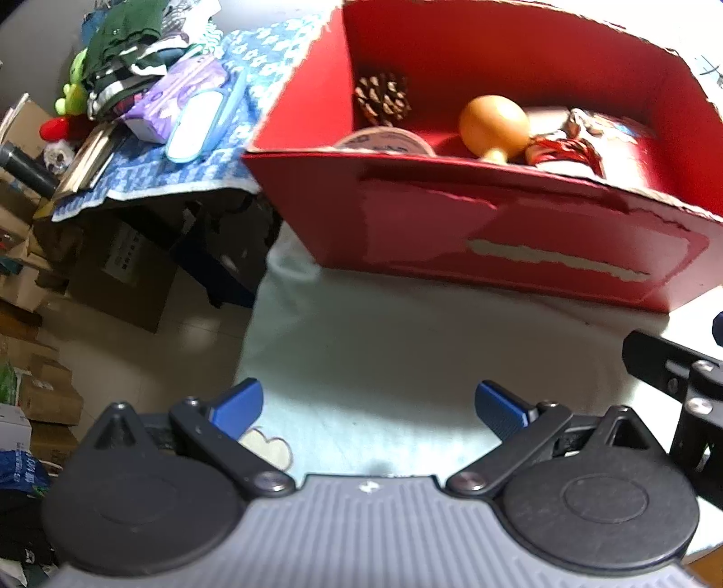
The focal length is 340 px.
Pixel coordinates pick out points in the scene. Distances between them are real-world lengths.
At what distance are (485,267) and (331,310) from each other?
0.372 ft

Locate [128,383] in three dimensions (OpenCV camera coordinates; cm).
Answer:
(-107.1, 36.2, 115.3)

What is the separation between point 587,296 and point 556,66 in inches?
7.80

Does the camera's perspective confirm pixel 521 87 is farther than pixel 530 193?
Yes

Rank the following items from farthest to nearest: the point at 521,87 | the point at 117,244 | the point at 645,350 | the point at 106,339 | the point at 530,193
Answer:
the point at 106,339 → the point at 117,244 → the point at 521,87 → the point at 530,193 → the point at 645,350

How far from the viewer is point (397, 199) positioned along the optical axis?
150 millimetres

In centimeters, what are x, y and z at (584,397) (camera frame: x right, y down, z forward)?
(14.8, 6.8, 19.5)

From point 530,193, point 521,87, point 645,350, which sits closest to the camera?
point 645,350

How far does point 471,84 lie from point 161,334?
1388 millimetres

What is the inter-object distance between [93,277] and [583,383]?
128.9cm

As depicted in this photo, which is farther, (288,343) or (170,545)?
(288,343)

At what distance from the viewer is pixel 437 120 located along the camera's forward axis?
28.6 centimetres

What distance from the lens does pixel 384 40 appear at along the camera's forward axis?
224 millimetres

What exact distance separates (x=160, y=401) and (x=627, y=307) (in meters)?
1.431

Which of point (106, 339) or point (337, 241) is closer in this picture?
point (337, 241)

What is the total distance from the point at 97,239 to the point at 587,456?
1257 mm

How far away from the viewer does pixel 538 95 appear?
240 millimetres

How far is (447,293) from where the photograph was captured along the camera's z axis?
23.4 centimetres

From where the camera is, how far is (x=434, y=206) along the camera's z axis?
0.485 ft

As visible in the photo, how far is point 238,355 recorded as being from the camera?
1.094 metres

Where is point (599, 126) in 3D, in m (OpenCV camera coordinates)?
(0.188, -0.144, 0.204)

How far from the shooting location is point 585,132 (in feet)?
0.665

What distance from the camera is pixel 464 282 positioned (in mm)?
233
